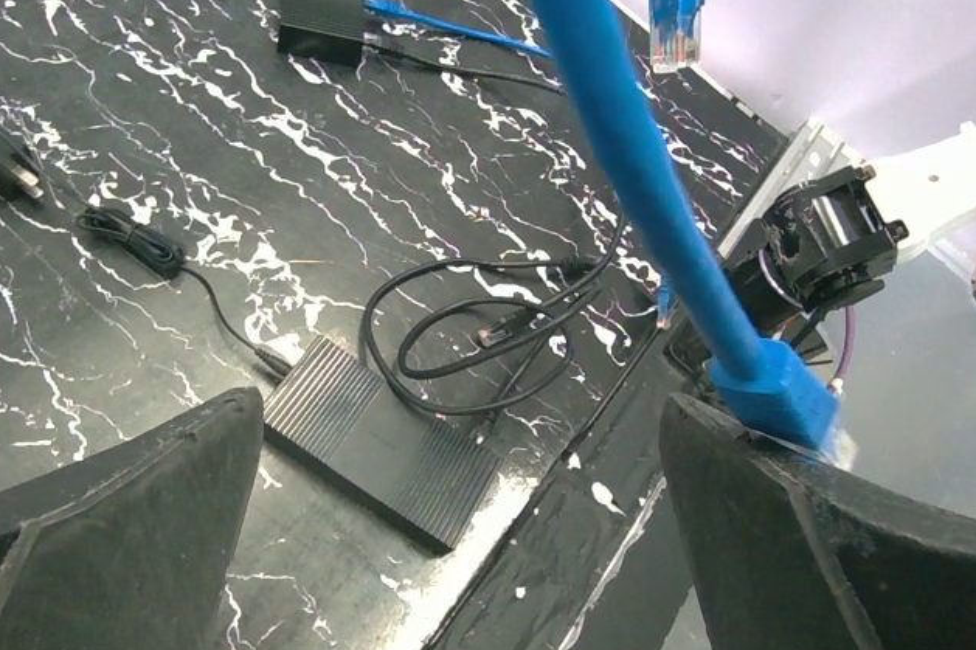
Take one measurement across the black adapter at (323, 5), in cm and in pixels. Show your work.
True span ≈ 6.5 cm
Endpoints: (281, 3), (363, 8)
Apparent span = √((363 − 281)² + (8 − 3)²) = 82 px
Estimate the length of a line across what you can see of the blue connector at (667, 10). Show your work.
True span ≈ 1.2 cm
Endpoints: (650, 10), (700, 10)
Apparent span = 700 − 650 = 50 px
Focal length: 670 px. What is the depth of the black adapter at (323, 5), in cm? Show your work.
Distance = focal length × true span / apparent span = 670 × 6.5 / 82 = 53.1 cm
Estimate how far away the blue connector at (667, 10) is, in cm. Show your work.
Distance = focal length × true span / apparent span = 670 × 1.2 / 50 = 16.1 cm
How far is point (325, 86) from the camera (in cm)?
53.5
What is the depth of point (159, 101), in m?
0.480
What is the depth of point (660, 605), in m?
0.439
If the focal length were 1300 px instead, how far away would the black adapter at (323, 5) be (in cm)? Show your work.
Distance = focal length × true span / apparent span = 1300 × 6.5 / 82 = 103.0 cm
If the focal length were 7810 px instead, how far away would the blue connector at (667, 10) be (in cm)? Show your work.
Distance = focal length × true span / apparent span = 7810 × 1.2 / 50 = 187.4 cm
